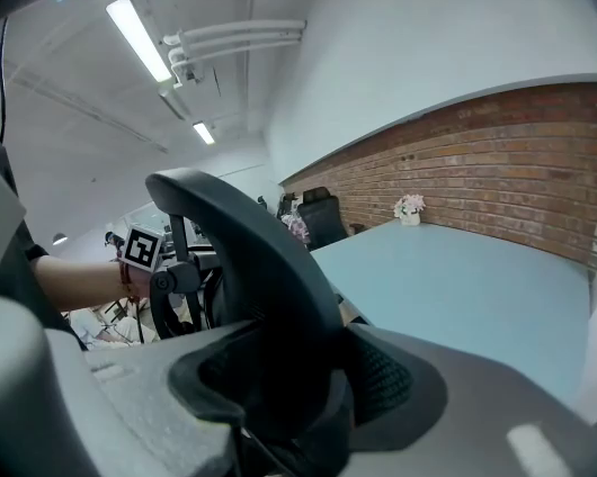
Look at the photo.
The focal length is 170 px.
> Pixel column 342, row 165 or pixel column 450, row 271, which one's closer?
Pixel column 450, row 271
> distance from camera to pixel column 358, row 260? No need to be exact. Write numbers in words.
Thirty-three inches
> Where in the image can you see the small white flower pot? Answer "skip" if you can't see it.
column 408, row 210
